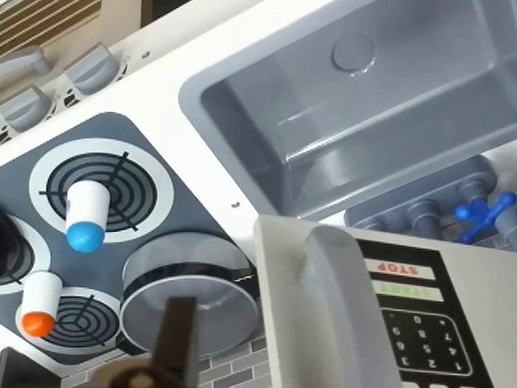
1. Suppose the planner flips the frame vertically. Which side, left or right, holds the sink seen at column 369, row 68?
right
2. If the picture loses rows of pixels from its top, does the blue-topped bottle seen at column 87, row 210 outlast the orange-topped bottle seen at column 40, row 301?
no
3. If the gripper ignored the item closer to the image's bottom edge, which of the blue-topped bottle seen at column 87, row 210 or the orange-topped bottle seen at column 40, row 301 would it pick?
the blue-topped bottle
